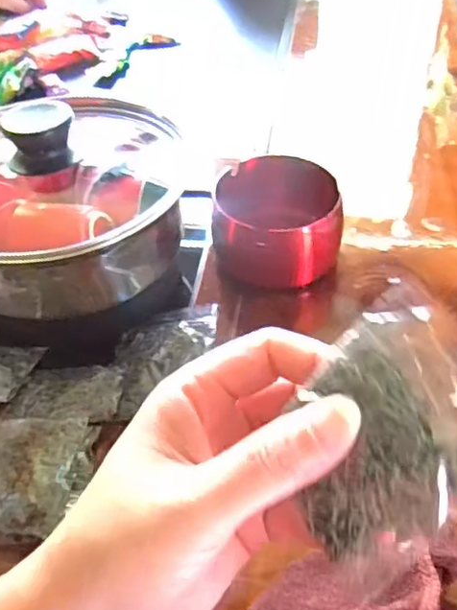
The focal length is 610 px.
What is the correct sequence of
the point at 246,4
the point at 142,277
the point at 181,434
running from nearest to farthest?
the point at 181,434, the point at 142,277, the point at 246,4

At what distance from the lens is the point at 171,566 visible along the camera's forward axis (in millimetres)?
176

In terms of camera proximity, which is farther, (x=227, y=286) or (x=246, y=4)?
(x=246, y=4)

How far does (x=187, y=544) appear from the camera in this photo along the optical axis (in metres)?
0.17

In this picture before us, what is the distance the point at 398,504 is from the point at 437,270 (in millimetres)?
268

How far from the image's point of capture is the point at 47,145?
0.34 meters

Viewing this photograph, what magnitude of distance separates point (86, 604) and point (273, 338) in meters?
0.10

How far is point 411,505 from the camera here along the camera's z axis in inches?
6.63

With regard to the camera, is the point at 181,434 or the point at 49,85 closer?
the point at 181,434

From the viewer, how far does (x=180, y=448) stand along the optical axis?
0.633 feet

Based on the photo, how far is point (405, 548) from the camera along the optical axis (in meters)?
0.25

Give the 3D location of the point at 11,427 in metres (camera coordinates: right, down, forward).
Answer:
(-0.110, 0.062, 0.313)

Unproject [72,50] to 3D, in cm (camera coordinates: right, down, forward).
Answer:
(-17.0, -27.8, 67.5)

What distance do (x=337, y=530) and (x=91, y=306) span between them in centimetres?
22.6

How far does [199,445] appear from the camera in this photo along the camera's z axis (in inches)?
7.67

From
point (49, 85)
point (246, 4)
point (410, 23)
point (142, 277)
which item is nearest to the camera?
point (142, 277)

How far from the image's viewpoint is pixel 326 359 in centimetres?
19.2

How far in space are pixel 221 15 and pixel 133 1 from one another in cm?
12.2

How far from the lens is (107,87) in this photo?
0.65 metres

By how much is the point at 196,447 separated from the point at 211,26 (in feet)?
2.24

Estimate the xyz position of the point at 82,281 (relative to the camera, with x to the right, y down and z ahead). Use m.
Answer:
(-0.086, -0.014, 0.361)

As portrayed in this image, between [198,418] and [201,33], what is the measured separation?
650 mm

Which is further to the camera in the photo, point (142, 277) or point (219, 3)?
point (219, 3)
